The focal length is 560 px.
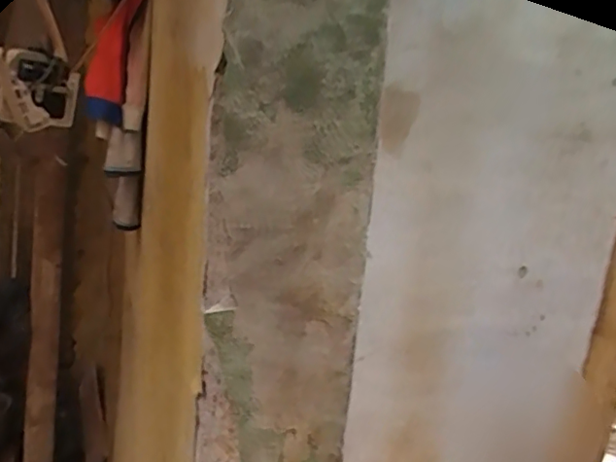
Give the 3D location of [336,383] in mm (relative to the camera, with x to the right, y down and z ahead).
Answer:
(22, 118, 431)

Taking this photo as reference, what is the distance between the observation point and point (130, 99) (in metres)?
1.027

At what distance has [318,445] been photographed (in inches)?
17.09

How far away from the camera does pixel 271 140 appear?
0.372m

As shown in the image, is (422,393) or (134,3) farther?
(422,393)

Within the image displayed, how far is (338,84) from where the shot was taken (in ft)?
1.272

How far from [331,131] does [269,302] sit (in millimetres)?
128

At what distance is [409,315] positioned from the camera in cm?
133.8

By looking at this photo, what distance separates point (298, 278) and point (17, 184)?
113.5cm

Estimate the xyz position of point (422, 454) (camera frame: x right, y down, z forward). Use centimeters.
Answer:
(29.6, 58.0, 145.3)

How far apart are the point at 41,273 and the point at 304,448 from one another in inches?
44.03

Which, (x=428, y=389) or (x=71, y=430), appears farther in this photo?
(x=71, y=430)

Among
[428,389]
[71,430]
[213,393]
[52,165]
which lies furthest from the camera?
[71,430]

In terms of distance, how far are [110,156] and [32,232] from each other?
413 millimetres

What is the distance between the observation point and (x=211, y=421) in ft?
1.792

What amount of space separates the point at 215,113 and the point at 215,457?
329mm

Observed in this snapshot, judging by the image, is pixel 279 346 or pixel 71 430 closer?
pixel 279 346

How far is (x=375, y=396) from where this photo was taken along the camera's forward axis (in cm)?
134.1

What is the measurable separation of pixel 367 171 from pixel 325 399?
176mm

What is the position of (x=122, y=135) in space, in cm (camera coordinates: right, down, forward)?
(-34.6, -17.8, 104.1)

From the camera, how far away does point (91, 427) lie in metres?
2.220

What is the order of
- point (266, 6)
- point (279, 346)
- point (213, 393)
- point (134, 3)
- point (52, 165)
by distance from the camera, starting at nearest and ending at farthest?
1. point (266, 6)
2. point (279, 346)
3. point (213, 393)
4. point (134, 3)
5. point (52, 165)

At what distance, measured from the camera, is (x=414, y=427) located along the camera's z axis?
4.685ft
